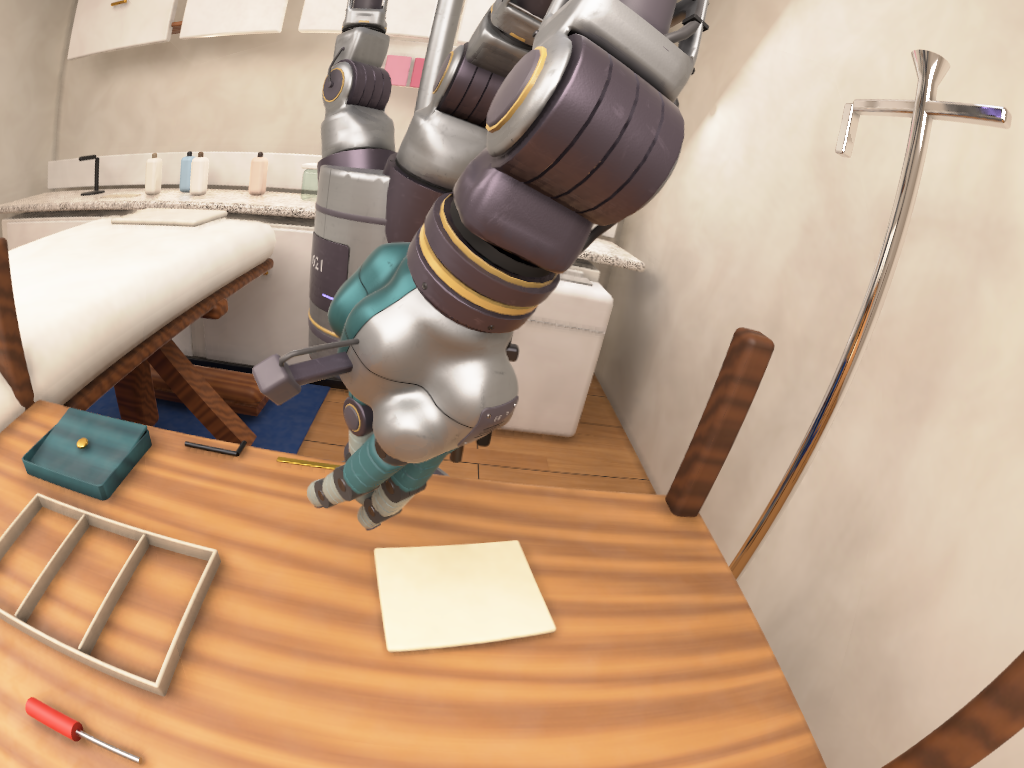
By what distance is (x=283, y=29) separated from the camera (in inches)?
86.10

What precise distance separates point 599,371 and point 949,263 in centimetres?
247.2

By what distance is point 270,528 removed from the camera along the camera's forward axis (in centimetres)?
49.7

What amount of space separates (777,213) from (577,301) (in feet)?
3.116

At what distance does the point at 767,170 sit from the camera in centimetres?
148.2

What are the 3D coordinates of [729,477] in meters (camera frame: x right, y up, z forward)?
(0.796, -0.342, 1.577)

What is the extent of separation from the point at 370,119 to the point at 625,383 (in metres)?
2.144

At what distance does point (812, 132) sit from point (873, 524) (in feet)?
4.110

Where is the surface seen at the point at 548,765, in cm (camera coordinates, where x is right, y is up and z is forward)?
(3.2, -33.4, 31.7)

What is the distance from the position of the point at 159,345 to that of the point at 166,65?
283.0 cm

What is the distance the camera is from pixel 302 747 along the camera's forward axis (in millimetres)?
284

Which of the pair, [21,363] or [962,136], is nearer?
[21,363]

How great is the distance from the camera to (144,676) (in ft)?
0.920

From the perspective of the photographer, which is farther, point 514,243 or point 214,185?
point 214,185

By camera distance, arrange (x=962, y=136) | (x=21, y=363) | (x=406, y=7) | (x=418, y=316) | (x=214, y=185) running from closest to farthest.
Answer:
(x=418, y=316), (x=21, y=363), (x=962, y=136), (x=406, y=7), (x=214, y=185)

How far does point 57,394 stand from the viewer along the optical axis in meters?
0.600

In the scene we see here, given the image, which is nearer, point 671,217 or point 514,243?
point 514,243

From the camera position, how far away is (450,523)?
581 mm

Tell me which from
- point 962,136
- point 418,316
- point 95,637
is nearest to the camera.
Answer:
point 418,316

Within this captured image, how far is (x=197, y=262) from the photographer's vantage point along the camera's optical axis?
3.726 ft

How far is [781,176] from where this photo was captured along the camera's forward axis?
1.400 meters

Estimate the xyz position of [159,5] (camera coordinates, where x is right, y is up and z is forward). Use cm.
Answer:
(-214.0, 229.8, 160.5)

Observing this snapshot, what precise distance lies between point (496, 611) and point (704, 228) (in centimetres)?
198.4
